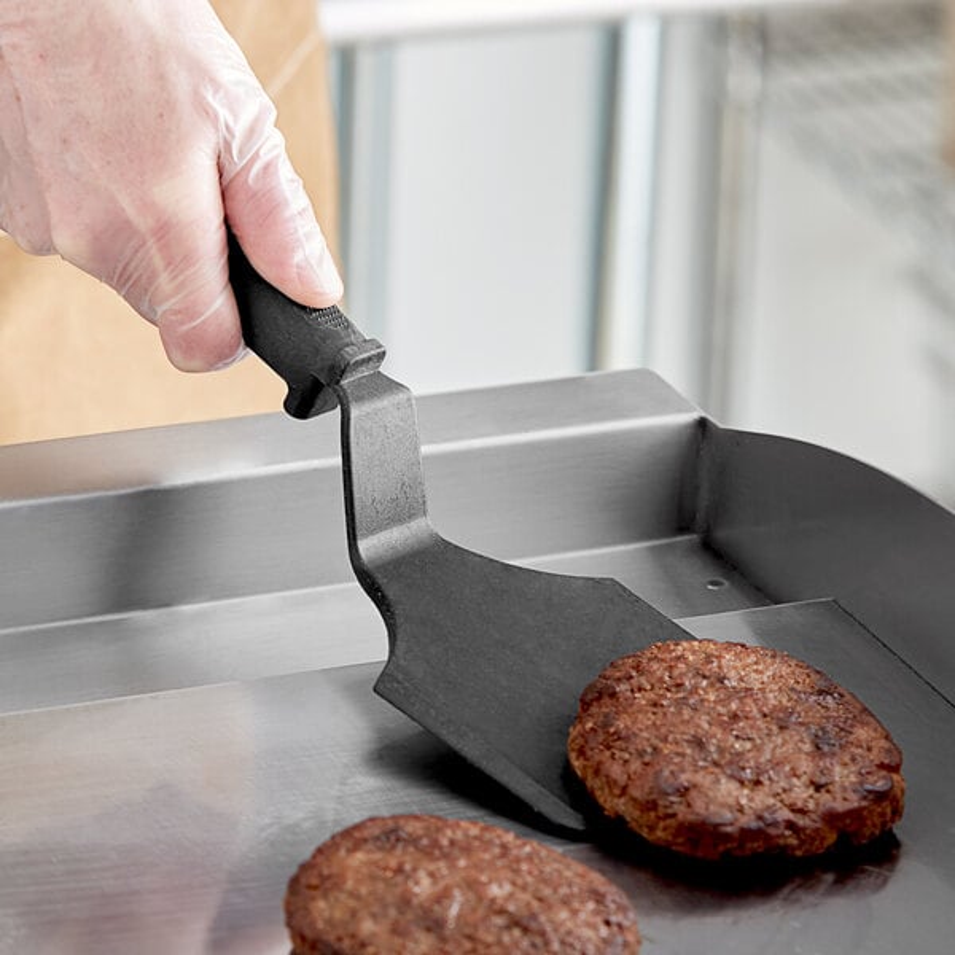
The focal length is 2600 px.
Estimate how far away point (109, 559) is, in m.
0.853
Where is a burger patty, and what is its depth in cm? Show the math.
Pixel: (734, 752)
Endpoints: (575, 723), (903, 787)
Apparent size = sqrt((903 - 575)^2 + (787 - 723)^2) = 334 px
Real size ≈ 9.3 cm
Distance = focal length * real size / apparent size = 2600 * 9.3 / 334 = 72.4 cm
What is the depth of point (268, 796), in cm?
73.4
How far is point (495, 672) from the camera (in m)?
0.766
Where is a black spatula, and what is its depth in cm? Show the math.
Pixel: (436, 586)
Endpoints: (236, 247), (580, 830)
Apparent size = sqrt((580 - 236)^2 + (830 - 247)^2) = 677 px
Real size ≈ 20.7 cm
Distance = focal length * real size / apparent size = 2600 * 20.7 / 677 = 79.5 cm
